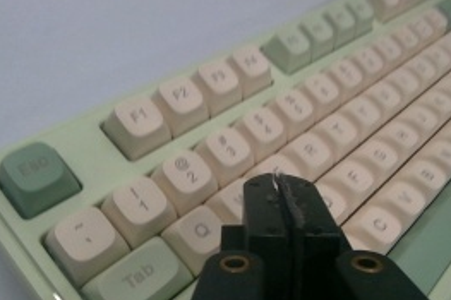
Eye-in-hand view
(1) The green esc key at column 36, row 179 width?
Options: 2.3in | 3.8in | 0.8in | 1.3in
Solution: 0.8in
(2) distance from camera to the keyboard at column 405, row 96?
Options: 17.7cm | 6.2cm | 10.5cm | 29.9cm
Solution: 17.7cm
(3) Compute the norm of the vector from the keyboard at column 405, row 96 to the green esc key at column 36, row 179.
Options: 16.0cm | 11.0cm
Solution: 16.0cm
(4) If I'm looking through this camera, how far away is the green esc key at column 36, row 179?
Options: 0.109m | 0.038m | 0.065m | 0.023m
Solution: 0.109m
